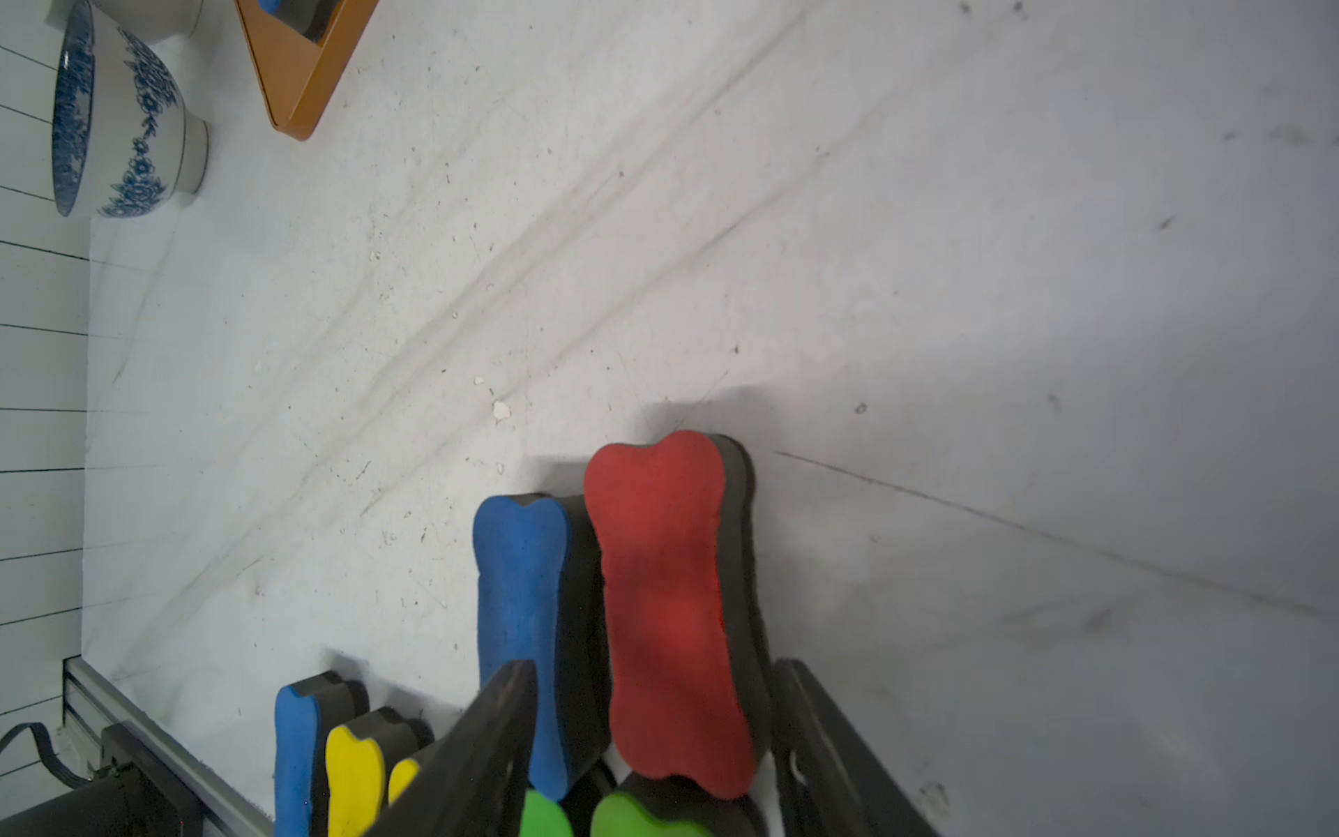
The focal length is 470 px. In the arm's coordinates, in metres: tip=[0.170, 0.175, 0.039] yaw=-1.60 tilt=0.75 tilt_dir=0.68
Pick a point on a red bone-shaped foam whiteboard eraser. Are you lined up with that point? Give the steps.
Red bone-shaped foam whiteboard eraser: pixel (667, 593)
Going straight down, the gripper lands at: (675, 670)
Error right in the image ≈ -0.002 m
Error up in the image ≈ 0.015 m
Image right, in the arm's axes = (cos(yaw), sin(yaw)) = (cos(-1.60), sin(-1.60)) = (-0.029, -1.000)
Image up, in the arm's axes = (-sin(yaw), cos(yaw)) = (1.000, -0.029)
Move = error right * image right + error up * image up = -0.002 * (-0.029, -1.000) + 0.015 * (1.000, -0.029) = (0.015, 0.002) m
New position = tip + move = (0.170, 0.175) + (0.015, 0.002) = (0.185, 0.177) m
Distance to move = sqrt(0.015^2 + 0.002^2) = 0.015 m
Lined up (within 0.02 m)? 0.015 < 0.02, so yes
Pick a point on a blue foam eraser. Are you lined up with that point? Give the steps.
Blue foam eraser: pixel (517, 593)
Going straight down, the gripper lands at: (675, 670)
Error right in the image ≈ -0.049 m
Error up in the image ≈ 0.009 m
Image right, in the arm's axes = (cos(yaw), sin(yaw)) = (cos(-1.60), sin(-1.60)) = (-0.029, -1.000)
Image up, in the arm's axes = (-sin(yaw), cos(yaw)) = (1.000, -0.029)
Move = error right * image right + error up * image up = -0.049 * (-0.029, -1.000) + 0.009 * (1.000, -0.029) = (0.010, 0.049) m
New position = tip + move = (0.170, 0.175) + (0.010, 0.049) = (0.180, 0.224) m
Distance to move = sqrt(0.010^2 + 0.049^2) = 0.050 m
Lined up (within 0.02 m)? 0.050 >= 0.02, so no
